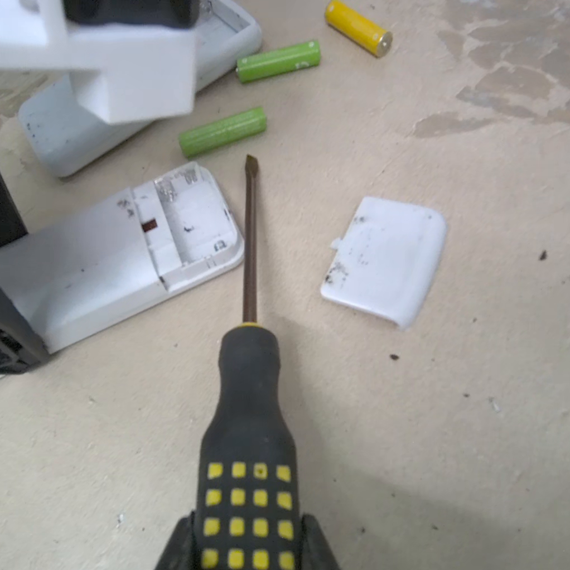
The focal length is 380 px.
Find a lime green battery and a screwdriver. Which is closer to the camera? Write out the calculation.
Lime green battery: pixel (296, 57), depth ≈ 19.4 cm
Screwdriver: pixel (248, 528), depth ≈ 7.6 cm
Depths: 7.6 < 19.4
Closer: screwdriver
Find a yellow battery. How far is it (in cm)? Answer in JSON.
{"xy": [371, 38], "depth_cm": 19.0}
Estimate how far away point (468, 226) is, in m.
0.149
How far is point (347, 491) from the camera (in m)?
0.120
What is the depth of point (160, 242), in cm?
15.1
